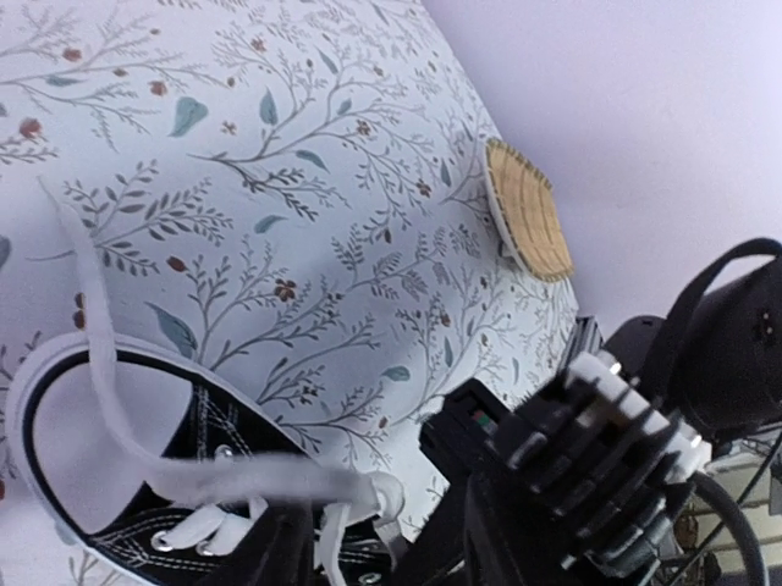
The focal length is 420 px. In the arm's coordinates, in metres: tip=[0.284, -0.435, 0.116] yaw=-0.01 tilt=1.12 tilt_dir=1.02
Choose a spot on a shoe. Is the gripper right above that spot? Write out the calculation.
Shoe: at (153, 463)
Where the gripper would land: (388, 498)
Gap right in the image ≈ -0.039 m
Gap up in the image ≈ 0.004 m
Image right, in the arm's axes = (cos(yaw), sin(yaw)) = (cos(-0.01), sin(-0.01)) = (1.000, -0.010)
Image up, in the arm's axes = (-sin(yaw), cos(yaw)) = (0.010, 1.000)
Move = gap right * image right + gap up * image up = -0.039 * (1.000, -0.010) + 0.004 * (0.010, 1.000) = (-0.039, 0.004) m
Target = tip + move = (0.284, -0.435) + (-0.039, 0.004) = (0.245, -0.431) m
Length of the move = sqrt((-0.039)^2 + 0.004^2) = 0.039 m
Lined up (within 0.02 m)? 0.039 >= 0.02, so no
